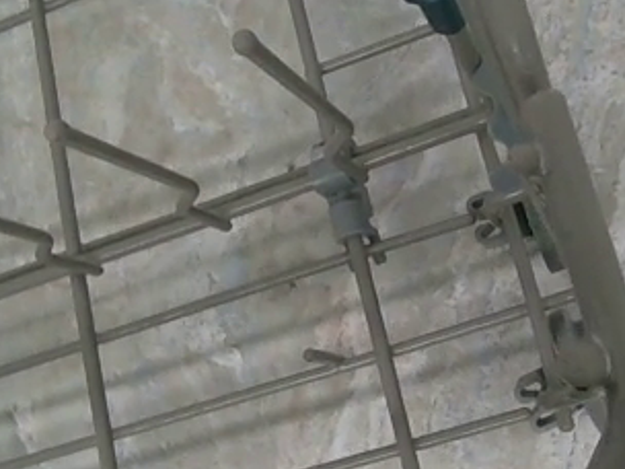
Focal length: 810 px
What depth does the camera see the point at [366, 194] at?
(A) 19.2 inches
(B) 5.7 inches
(C) 10.5 inches
=> C
What depth does the camera see the point at [623, 167] at?
(A) 20.4 inches
(B) 9.3 inches
(C) 4.3 inches
(D) 44.7 inches
=> B
What depth does the camera see the point at [521, 289] at?
(A) 9.5 inches
(B) 4.8 inches
(C) 1.3 inches
(D) 2.5 inches
=> A
What depth does the camera see the point at [9, 379] at?
(A) 6.7 inches
(B) 12.0 inches
=> B
